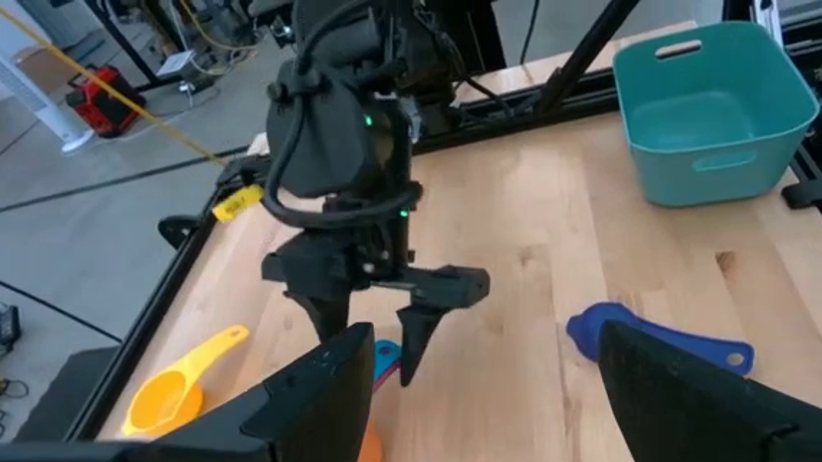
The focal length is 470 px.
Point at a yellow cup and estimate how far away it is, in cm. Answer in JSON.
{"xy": [165, 405], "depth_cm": 46.6}
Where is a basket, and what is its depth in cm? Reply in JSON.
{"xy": [716, 95], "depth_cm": 52.0}
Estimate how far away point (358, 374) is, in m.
0.089
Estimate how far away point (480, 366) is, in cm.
40.3
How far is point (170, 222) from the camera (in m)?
0.678
